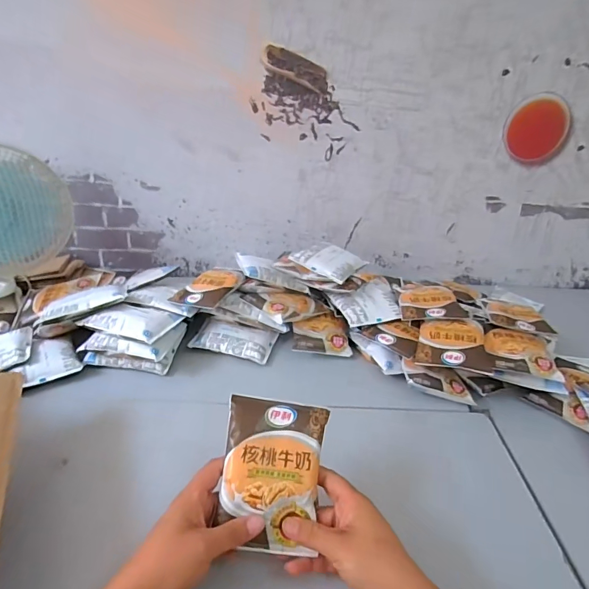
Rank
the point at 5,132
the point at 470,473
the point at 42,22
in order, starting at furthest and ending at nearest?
the point at 5,132 → the point at 42,22 → the point at 470,473

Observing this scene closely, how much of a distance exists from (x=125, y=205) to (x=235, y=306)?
36.5 centimetres

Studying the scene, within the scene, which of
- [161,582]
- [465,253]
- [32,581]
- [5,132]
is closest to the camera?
[161,582]

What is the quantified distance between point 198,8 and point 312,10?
0.19 metres

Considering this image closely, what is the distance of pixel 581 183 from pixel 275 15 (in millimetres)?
677

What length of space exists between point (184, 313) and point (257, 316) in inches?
4.53

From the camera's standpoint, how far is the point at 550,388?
1.948ft

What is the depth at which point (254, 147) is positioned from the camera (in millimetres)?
809

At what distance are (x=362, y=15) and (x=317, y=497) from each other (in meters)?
0.73

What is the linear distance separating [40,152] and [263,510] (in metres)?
0.78

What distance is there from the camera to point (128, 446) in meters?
0.54

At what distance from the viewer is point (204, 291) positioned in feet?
2.22

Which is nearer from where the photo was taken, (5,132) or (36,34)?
(36,34)

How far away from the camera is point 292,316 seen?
2.195ft

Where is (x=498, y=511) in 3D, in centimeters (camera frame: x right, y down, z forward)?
(22.9, 24.3, 47.1)

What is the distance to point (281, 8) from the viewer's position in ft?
2.27

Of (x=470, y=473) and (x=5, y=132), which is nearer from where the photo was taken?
(x=470, y=473)

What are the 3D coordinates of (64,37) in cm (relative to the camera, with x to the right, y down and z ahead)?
(-38.8, -43.3, 70.8)

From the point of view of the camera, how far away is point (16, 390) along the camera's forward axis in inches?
18.64

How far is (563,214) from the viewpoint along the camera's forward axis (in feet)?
2.89

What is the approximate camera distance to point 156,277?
73.0cm

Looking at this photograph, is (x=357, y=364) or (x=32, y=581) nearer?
(x=32, y=581)

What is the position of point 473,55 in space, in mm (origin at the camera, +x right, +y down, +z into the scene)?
(310, -414, 729)
